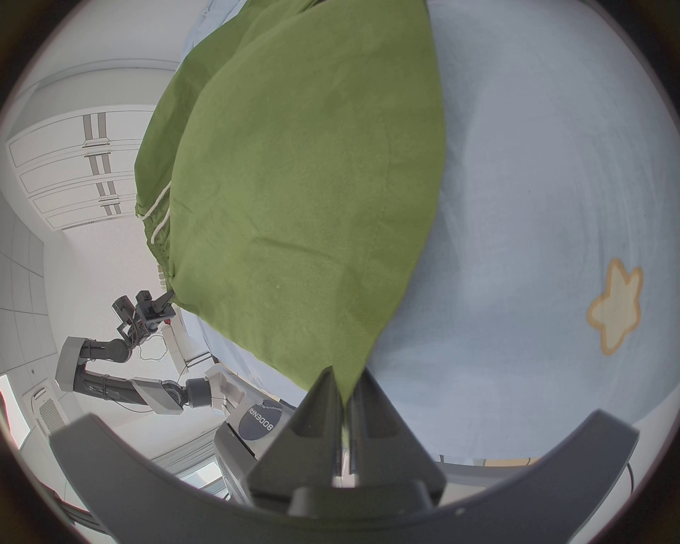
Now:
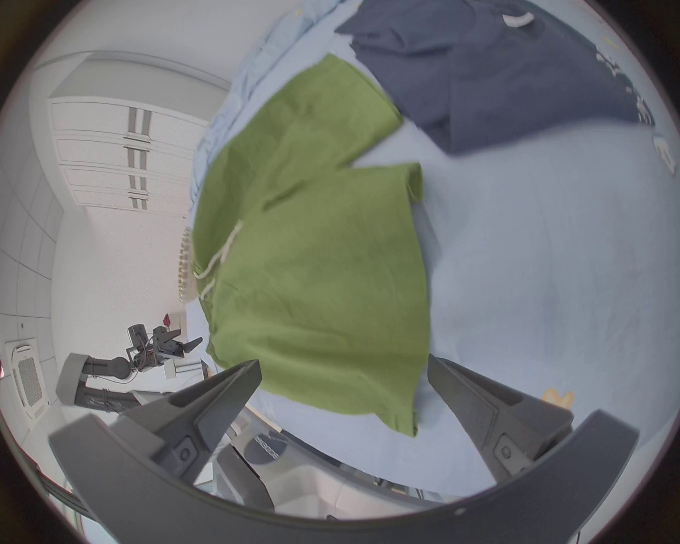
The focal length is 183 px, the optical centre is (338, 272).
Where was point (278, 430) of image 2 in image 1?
[275, 399]
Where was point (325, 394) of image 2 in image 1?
[292, 336]
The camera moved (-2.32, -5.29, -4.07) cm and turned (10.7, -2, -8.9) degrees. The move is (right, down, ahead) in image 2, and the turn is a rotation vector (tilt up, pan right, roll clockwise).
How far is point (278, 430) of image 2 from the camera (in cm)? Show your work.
Match in image 1: (275, 399)
Lens distortion: too large to triangulate
Depth by eye ≈ 25.7 cm
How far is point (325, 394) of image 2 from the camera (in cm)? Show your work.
Match in image 1: (292, 336)
Lens distortion: too large to triangulate
Depth by eye ≈ 15.1 cm
